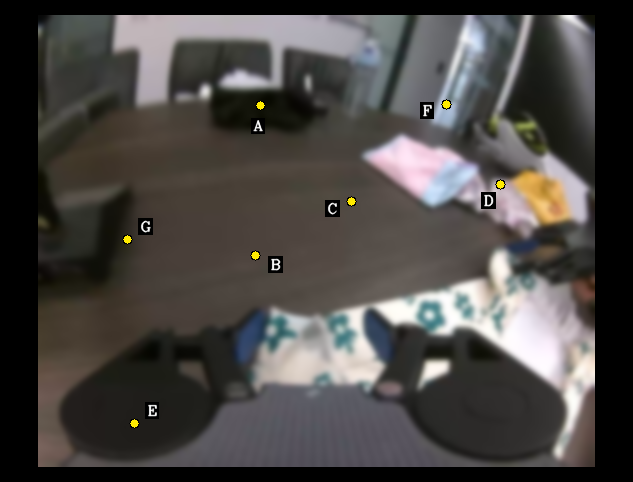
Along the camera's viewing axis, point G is twenty-one centimetres out.
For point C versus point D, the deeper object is point D.
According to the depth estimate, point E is four centimetres from the camera.
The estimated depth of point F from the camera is one hundred seventy-six centimetres.
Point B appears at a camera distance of twenty-three centimetres.
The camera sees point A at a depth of forty-eight centimetres.
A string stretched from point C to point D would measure thirty-two centimetres.
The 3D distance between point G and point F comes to two hundred thirty-nine centimetres.
